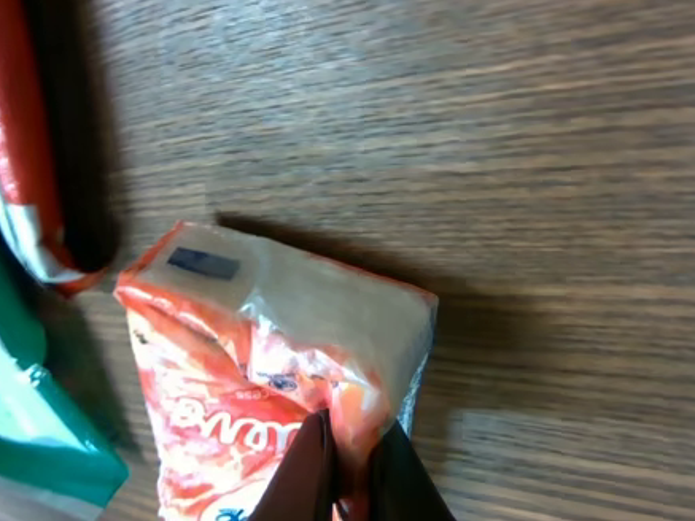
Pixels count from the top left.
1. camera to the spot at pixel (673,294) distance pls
7.2 cm
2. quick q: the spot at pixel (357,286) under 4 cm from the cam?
no
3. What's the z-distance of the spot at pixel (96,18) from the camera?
9.6 cm
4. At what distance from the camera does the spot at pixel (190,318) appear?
8.8 cm
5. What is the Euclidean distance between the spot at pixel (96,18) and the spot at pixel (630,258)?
10.1 cm
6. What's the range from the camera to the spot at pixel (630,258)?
7.2 cm
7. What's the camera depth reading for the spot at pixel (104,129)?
10.8 cm
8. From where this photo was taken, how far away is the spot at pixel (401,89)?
7.6 cm
